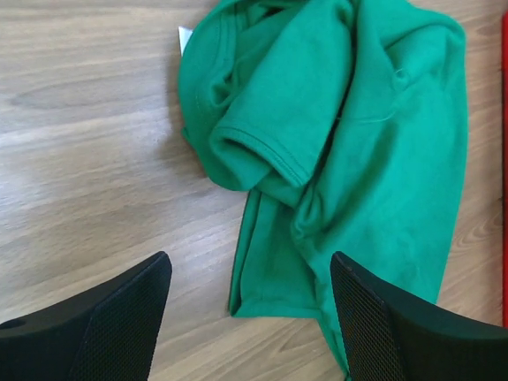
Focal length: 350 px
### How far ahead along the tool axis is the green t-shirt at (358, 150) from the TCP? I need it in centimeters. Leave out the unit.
8.6

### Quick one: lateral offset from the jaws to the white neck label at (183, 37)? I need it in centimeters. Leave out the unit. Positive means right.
-4.2

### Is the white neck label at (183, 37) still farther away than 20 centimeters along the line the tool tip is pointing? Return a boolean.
False

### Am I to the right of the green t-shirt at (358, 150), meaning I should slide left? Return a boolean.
False

